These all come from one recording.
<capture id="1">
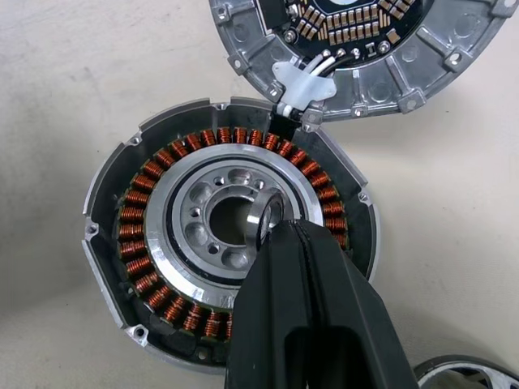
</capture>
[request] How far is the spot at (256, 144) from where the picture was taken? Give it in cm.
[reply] 12.3 centimetres.
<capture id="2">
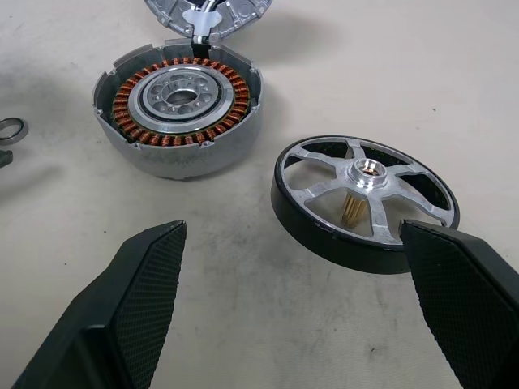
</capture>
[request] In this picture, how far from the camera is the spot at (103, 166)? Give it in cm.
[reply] 17.5 centimetres.
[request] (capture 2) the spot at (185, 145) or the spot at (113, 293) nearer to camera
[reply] The spot at (113, 293).
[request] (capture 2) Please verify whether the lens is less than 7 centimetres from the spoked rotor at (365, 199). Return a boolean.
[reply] False
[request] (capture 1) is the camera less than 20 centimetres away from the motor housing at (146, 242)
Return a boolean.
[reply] True
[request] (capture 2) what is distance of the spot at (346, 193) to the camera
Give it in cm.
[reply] 16.6 centimetres.
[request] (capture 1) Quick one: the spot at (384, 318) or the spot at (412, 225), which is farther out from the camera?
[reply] The spot at (412, 225).
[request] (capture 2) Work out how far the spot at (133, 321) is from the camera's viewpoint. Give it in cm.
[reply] 6.2 centimetres.
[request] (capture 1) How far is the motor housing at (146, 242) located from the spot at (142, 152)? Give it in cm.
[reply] 3.3 centimetres.
